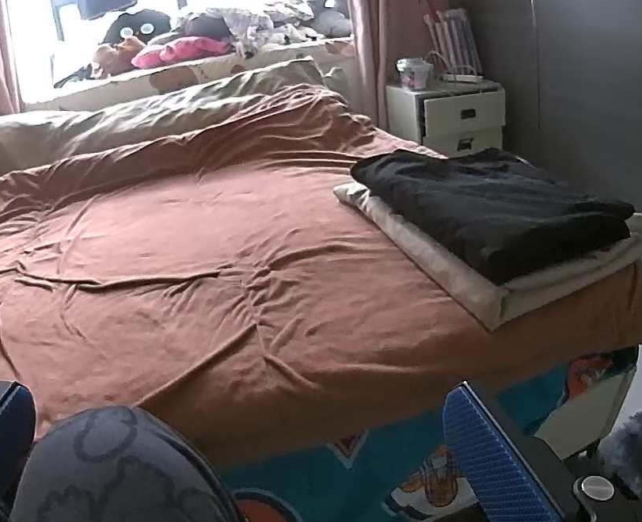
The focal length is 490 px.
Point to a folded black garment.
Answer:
[491, 201]

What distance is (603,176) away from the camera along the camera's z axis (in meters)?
1.455

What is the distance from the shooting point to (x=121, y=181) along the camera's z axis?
140.6cm

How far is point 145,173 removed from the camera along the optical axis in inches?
55.69

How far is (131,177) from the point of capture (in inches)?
55.47

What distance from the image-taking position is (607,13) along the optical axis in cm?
117.3

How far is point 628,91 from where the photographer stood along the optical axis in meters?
1.231

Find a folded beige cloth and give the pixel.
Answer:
[523,288]
